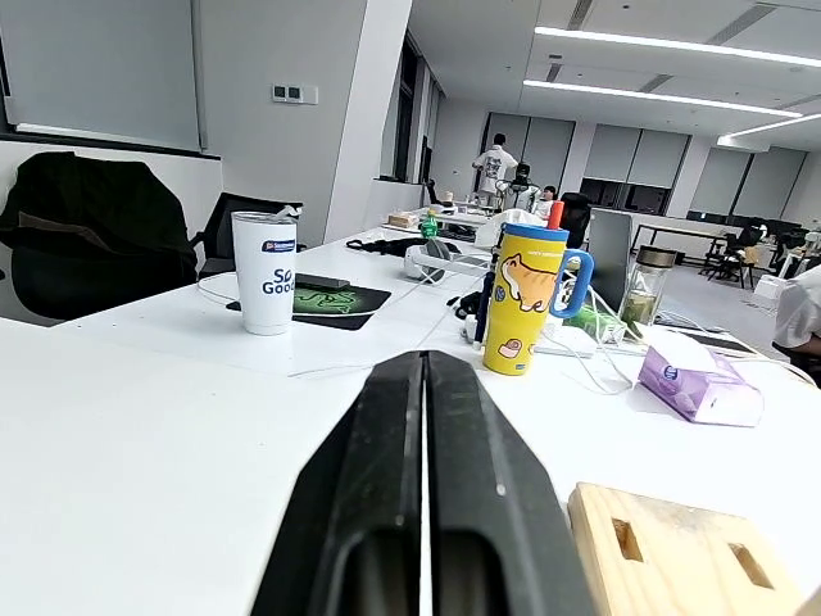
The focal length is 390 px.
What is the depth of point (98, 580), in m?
0.22
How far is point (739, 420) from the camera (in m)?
0.49
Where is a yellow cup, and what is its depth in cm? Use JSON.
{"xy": [534, 257], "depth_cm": 48.9}
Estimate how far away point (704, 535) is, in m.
0.28
